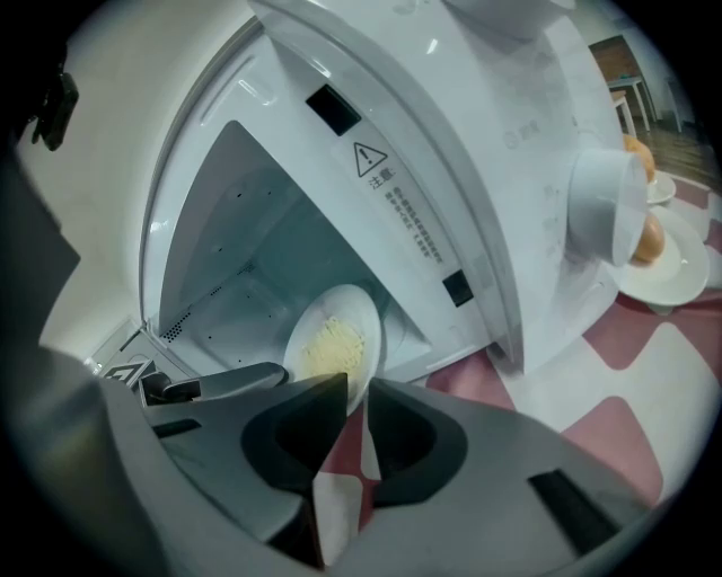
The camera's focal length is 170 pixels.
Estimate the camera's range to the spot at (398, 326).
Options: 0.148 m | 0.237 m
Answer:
0.148 m
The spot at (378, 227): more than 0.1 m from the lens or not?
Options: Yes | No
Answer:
No
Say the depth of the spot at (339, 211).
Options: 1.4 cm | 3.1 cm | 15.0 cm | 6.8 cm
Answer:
6.8 cm
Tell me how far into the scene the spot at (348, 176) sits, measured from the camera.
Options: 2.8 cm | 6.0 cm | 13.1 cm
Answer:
6.0 cm
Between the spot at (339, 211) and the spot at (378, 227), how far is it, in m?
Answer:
0.018 m
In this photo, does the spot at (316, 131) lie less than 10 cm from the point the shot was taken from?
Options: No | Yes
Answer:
Yes
